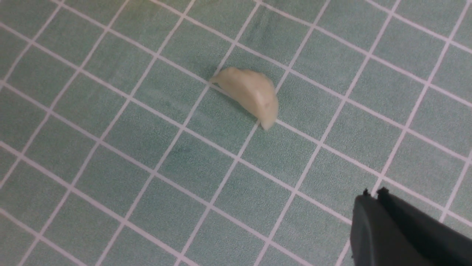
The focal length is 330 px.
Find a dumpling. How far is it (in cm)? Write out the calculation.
Pixel: (246, 84)
Endpoints: (226, 68), (277, 114)
Span in the image = √((277 - 226)² + (114 - 68)²) = 69 px
Real span ≈ 5.0 cm
Depth = focal length × real span / span in the image = 330 × 5.0 / 69 = 23.9 cm
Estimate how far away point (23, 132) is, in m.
0.259
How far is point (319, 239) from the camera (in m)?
0.234
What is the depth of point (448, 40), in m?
0.261
